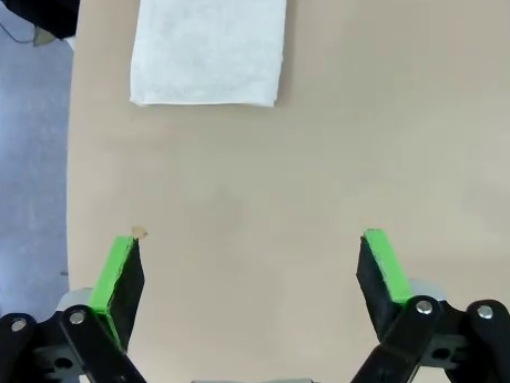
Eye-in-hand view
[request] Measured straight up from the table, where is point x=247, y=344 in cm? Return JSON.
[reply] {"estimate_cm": 0.0}
